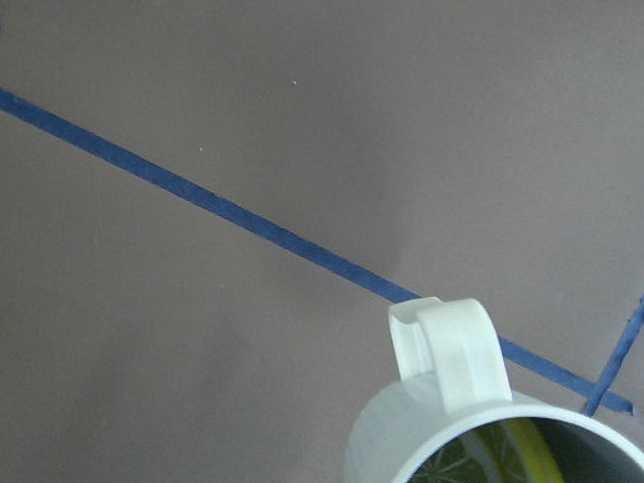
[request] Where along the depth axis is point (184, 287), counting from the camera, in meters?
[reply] roughly 0.318 m
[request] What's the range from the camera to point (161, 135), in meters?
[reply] roughly 0.307 m
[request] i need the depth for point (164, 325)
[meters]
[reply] roughly 0.318 m
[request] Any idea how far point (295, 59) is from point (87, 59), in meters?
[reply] roughly 0.106 m
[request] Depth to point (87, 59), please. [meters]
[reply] roughly 0.299 m
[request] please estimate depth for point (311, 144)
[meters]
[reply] roughly 0.319 m
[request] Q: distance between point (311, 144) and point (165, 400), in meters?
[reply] roughly 0.163 m
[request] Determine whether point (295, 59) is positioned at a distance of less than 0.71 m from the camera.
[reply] yes
